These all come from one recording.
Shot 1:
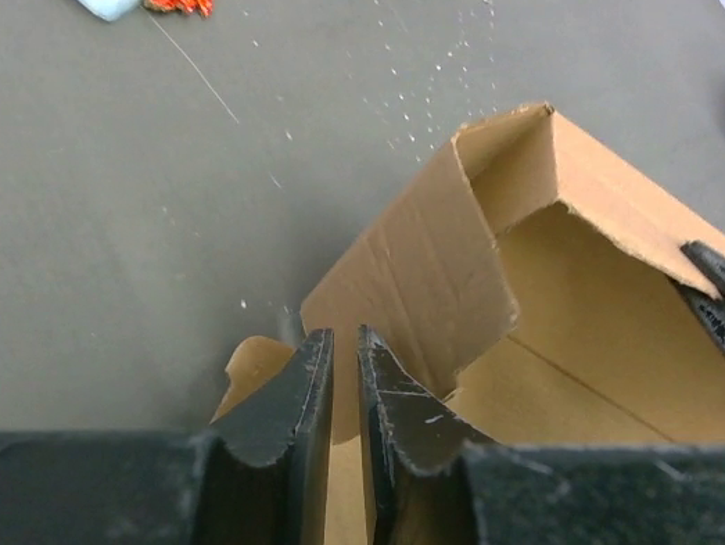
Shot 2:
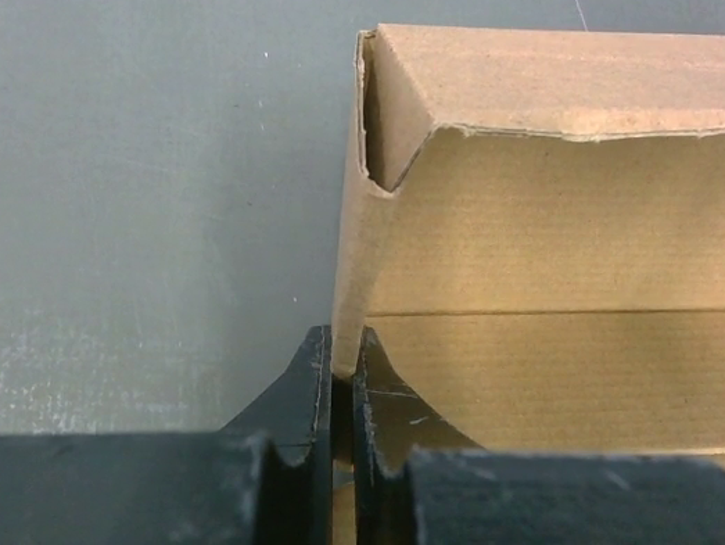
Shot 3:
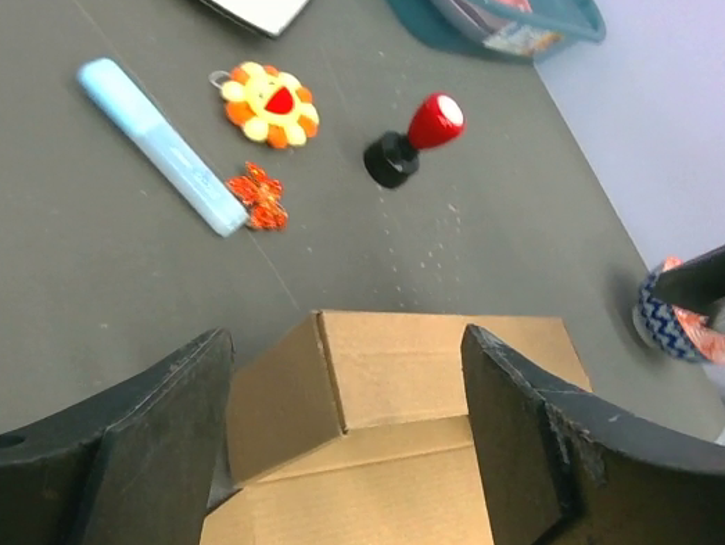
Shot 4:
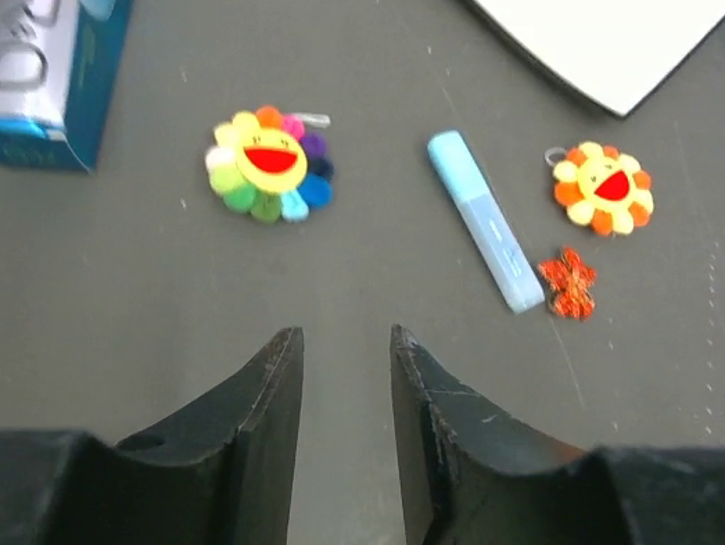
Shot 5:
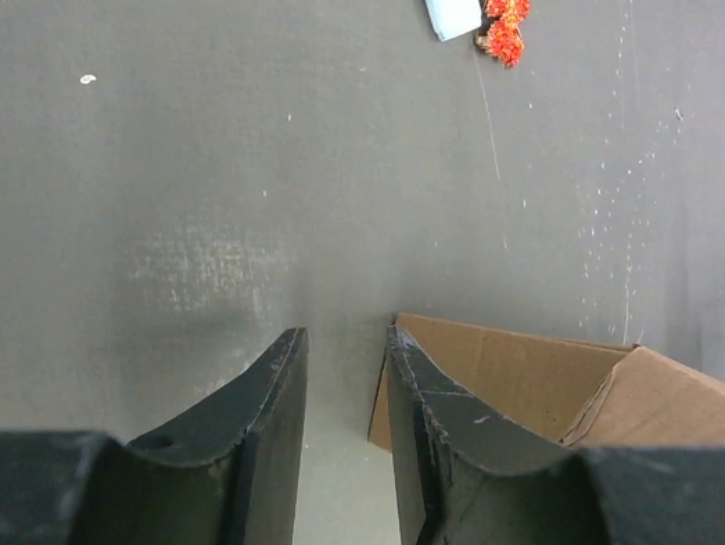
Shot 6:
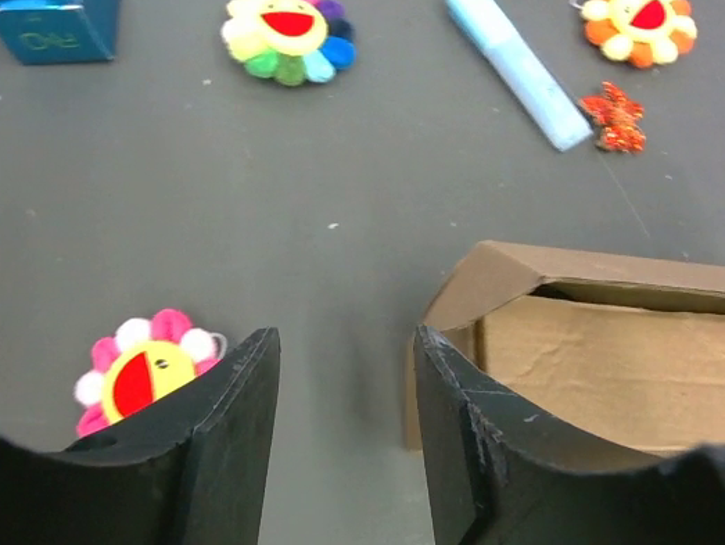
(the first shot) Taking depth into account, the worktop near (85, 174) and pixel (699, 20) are 0.522 m apart.
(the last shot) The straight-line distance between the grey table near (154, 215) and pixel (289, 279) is 0.072 m.
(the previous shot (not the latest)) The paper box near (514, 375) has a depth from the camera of 0.161 m.
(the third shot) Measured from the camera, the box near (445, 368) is 0.247 m away.
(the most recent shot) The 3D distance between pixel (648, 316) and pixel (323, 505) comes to 0.147 m.
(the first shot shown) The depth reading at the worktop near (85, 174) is 0.180 m.
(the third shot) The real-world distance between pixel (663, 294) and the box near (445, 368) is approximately 0.111 m.
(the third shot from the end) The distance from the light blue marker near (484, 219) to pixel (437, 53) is 0.136 m.
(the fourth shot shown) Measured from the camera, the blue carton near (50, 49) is 0.254 m away.
